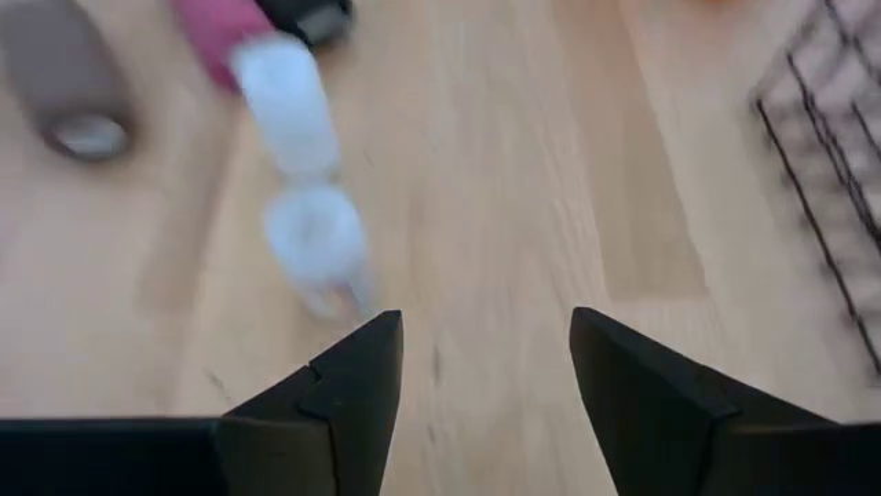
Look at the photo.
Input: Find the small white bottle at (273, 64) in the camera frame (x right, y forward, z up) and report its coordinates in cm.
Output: (-6.7, 17.6, 7.4)
